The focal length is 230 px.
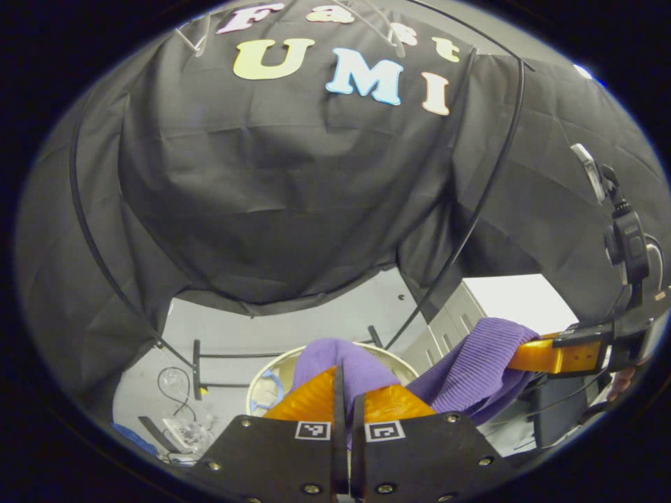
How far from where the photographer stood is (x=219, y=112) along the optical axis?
0.545 m

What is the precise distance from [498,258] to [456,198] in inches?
16.95

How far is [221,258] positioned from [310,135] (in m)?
0.645

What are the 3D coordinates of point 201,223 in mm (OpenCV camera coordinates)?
(-509, -120, 732)

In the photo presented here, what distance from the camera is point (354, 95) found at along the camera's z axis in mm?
648

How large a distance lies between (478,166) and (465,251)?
0.508 meters

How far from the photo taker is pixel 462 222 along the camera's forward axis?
103.6 cm

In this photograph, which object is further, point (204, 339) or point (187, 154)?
point (204, 339)

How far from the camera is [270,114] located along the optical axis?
24.10 inches

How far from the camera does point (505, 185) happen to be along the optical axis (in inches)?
28.95

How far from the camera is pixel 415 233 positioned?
1264 mm

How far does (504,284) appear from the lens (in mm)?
540

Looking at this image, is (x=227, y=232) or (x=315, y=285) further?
(x=315, y=285)

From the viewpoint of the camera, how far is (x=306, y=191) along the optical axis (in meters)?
0.797

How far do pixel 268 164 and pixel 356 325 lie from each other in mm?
842

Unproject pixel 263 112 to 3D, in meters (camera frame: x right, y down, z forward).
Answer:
(-0.252, -0.545, 0.601)

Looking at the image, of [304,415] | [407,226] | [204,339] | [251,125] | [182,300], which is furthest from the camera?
[407,226]

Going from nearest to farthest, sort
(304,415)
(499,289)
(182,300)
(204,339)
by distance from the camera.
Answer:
(304,415)
(499,289)
(204,339)
(182,300)

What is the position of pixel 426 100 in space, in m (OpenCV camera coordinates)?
(0.402, -0.777, 0.715)

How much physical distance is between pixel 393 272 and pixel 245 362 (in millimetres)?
1009

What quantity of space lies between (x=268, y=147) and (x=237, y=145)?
0.111m

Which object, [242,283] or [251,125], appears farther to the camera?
[242,283]

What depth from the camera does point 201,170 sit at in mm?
632
